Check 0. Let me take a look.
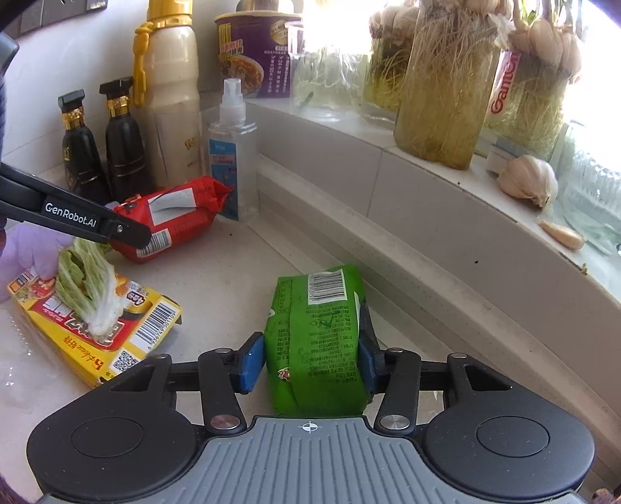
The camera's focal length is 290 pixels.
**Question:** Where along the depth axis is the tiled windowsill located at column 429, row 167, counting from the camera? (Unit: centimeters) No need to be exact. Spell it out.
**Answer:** Sixteen centimetres

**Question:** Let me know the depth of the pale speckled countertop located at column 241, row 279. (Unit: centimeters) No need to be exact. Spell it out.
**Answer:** Twenty-three centimetres

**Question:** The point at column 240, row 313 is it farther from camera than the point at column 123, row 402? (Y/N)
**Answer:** Y

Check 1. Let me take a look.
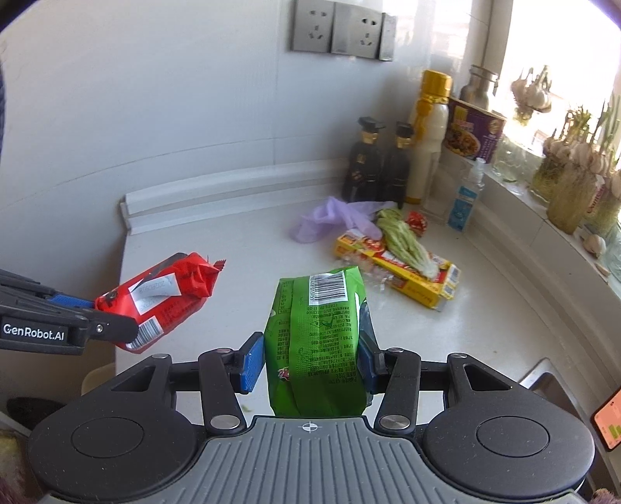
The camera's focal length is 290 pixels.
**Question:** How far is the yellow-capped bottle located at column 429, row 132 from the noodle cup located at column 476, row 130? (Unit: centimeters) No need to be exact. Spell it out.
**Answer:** Ten centimetres

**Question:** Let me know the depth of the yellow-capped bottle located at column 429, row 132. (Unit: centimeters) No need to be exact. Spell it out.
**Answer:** Forty-two centimetres

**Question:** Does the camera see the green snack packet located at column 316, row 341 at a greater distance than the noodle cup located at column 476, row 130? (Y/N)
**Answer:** N

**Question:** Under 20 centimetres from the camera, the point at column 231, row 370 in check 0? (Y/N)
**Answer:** Y

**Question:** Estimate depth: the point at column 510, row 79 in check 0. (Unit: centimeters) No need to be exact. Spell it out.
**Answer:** Thirteen centimetres

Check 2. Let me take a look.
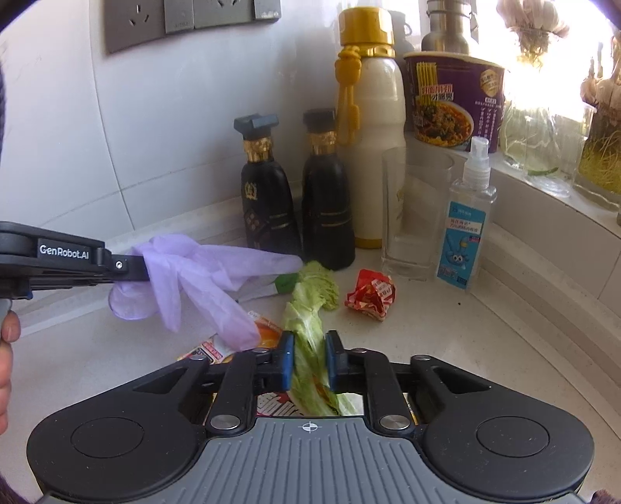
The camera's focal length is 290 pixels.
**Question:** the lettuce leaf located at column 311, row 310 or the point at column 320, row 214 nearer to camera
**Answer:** The lettuce leaf located at column 311, row 310

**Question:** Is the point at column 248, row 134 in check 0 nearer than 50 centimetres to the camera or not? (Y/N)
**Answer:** Y

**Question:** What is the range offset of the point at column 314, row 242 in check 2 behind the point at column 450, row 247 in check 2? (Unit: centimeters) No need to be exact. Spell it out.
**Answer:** Five centimetres

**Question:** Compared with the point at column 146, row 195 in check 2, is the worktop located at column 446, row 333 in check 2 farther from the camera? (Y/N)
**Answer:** N

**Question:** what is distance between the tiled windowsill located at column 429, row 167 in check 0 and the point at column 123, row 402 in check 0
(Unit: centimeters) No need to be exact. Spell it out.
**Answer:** Eighteen centimetres

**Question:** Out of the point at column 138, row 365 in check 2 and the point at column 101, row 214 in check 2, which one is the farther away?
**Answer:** The point at column 101, row 214 in check 2

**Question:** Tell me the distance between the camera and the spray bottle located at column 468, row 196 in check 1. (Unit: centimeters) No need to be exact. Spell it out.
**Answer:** Forty-two centimetres

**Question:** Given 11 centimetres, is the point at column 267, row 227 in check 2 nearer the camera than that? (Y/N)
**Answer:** N

